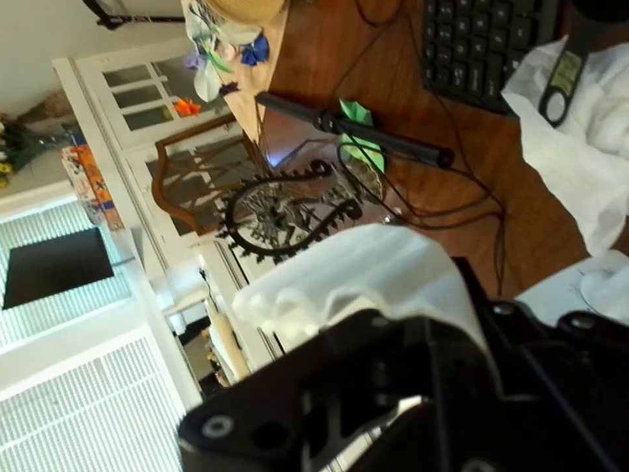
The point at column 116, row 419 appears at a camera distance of 81.1 inches.
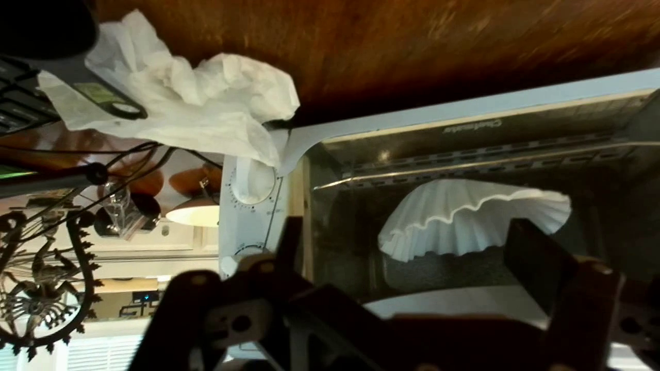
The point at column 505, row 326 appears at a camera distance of 3.6 inches.
